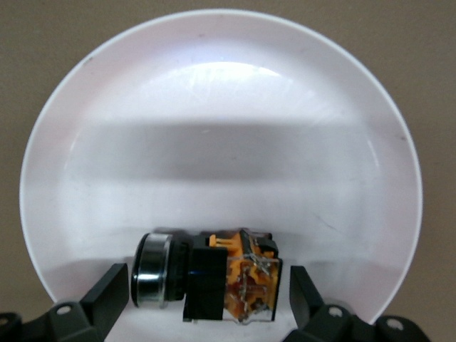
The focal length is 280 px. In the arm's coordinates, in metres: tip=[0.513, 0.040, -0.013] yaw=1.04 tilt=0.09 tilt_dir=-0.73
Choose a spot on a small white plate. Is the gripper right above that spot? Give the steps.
Small white plate: pixel (214, 119)
Spot straight below the gripper: (211, 272)
Gap right in the picture ≈ 0.004 m
Gap up in the picture ≈ 0.089 m
Picture right, in the arm's axes = (cos(yaw), sin(yaw)) = (cos(1.04), sin(1.04)) = (0.506, 0.862)
Picture up, in the arm's axes = (-sin(yaw), cos(yaw)) = (-0.862, 0.506)
Move = gap right × picture right + gap up × picture up = 0.004 × (0.506, 0.862) + 0.089 × (-0.862, 0.506) = (-0.075, 0.048) m
Target = tip + move = (0.513, 0.040) + (-0.075, 0.048) = (0.438, 0.088) m
Distance to move = √((-0.075)² + 0.048²) = 0.089 m
Lined up (within 0.02 m)? 0.089 ≥ 0.02, so no
